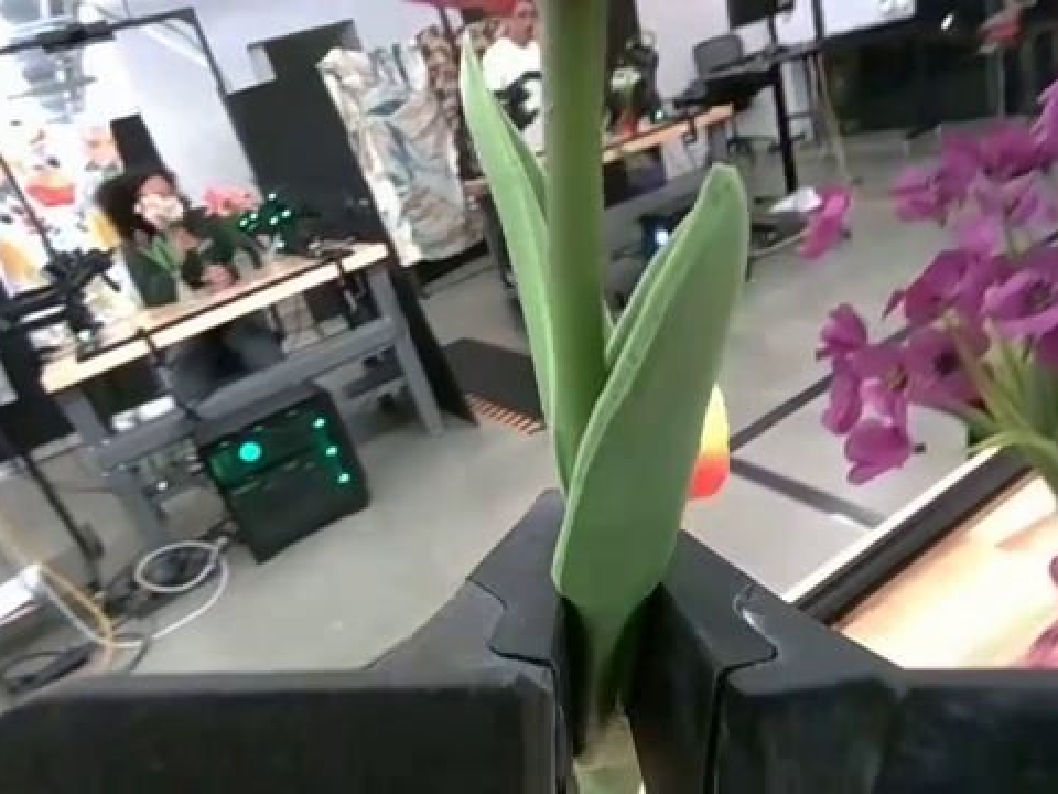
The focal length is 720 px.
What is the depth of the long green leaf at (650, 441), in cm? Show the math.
Physical size ~ 1.2 cm
Edges: (589, 426), (694, 453)
Apparent size = sqrt((694 - 589)**2 + (453 - 426)**2) = 108 px
Depth = focal length * physical size / apparent size = 720 * 1.2 / 108 = 8.0 cm
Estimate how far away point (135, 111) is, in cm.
382.6
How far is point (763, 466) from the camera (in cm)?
217.4
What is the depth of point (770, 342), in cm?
294.1
